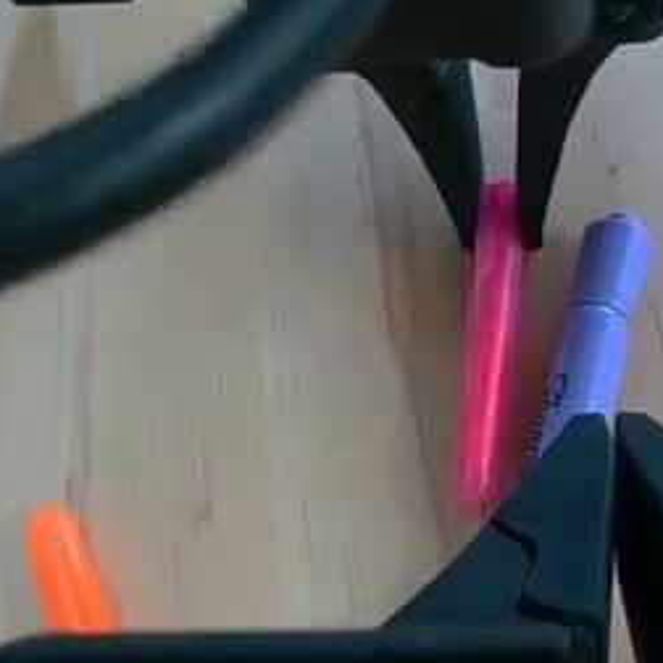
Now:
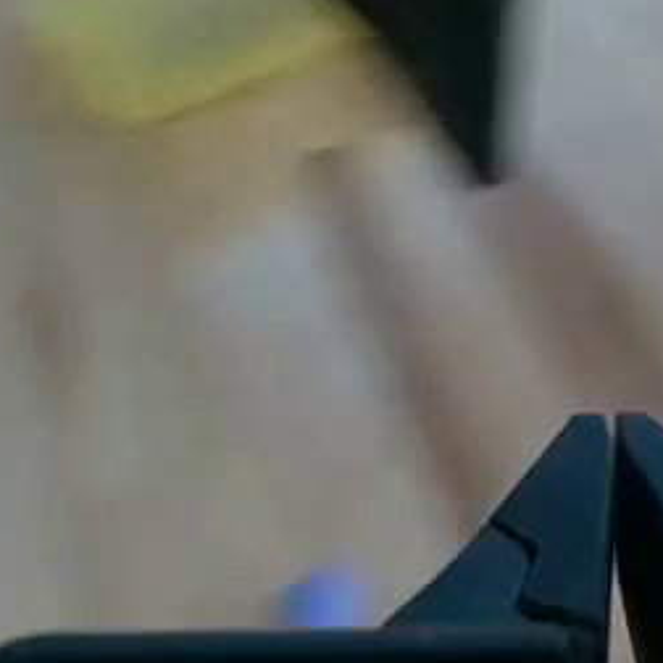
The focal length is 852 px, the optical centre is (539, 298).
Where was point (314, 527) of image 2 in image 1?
[602, 187]
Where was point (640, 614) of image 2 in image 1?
on the gripper
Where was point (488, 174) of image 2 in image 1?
moved
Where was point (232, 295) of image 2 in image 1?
out of view
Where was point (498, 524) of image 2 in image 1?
on the gripper
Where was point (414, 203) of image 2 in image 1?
out of view
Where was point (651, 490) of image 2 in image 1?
on the gripper
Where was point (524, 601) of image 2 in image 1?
on the gripper
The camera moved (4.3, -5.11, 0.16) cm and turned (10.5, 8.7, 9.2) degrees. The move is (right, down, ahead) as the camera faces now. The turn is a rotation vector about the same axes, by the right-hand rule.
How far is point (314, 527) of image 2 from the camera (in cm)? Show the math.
In image 1: (602, 187)
Lens distortion: small
Without the rotation = (602, 187) rotated by (-10.5, -8.7, -9.2) degrees = (467, 345)
Parallax in y = 345 - 527 = -182 px
Pixels from centre = 345 - 298 = 47 px
Depth = (focal length · move down - pixels from centre · move ahead) / parallax = (852 · (-5.11) - 47 · 0.16) / (-182) = (-4353.72 - 7.52) / (-182) = -4361.24 / (-182) = 24.0 cm
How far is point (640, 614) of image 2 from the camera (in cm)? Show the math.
In image 1: it moves with the camera, so can't triangulate
Depth by eye ≈ 8.6 cm
